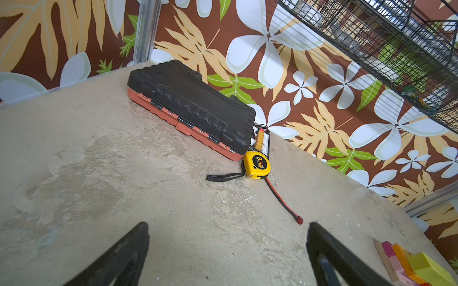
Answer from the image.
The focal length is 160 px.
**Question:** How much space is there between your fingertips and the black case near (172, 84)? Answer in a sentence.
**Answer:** The separation between the fingertips and the black case near (172, 84) measures 30.9 cm.

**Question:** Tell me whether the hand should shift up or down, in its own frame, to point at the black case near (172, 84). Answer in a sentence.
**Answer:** To aim directly at the black case near (172, 84), the end effector must shift, in its own frame, up.

